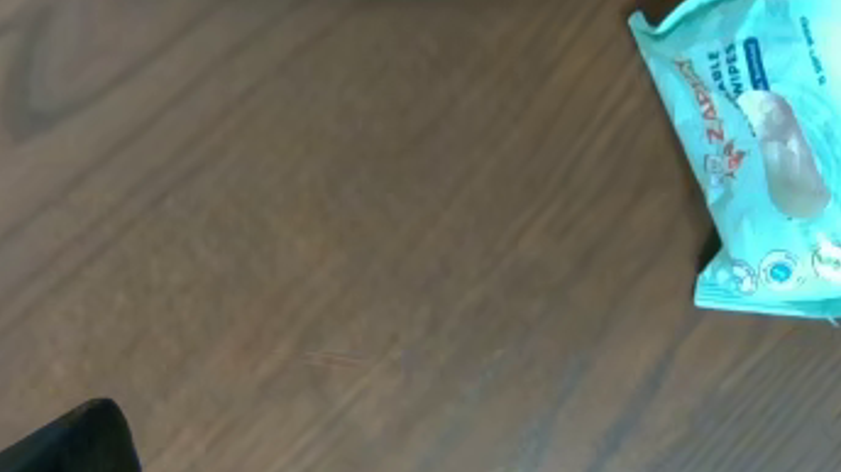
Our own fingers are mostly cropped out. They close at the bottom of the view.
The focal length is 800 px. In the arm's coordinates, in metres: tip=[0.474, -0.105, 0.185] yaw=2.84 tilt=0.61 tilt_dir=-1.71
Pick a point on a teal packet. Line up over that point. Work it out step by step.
Teal packet: pixel (754, 55)
Spot straight below the gripper: (571, 349)
Error right in the image ≈ 0.059 m
Error up in the image ≈ 0.095 m
Image right, in the arm's axes = (cos(yaw), sin(yaw)) = (cos(2.84), sin(2.84)) = (-0.955, 0.297)
Image up, in the arm's axes = (-sin(yaw), cos(yaw)) = (-0.297, -0.955)
Move = error right * image right + error up * image up = 0.059 * (-0.955, 0.297) + 0.095 * (-0.297, -0.955) = (-0.085, -0.073) m
Target = tip + move = (0.474, -0.105) + (-0.085, -0.073) = (0.389, -0.178) m
Distance to move = sqrt((-0.085)^2 + (-0.073)^2) = 0.112 m
Already lined up (within 0.02 m)? 0.112 >= 0.02, so no
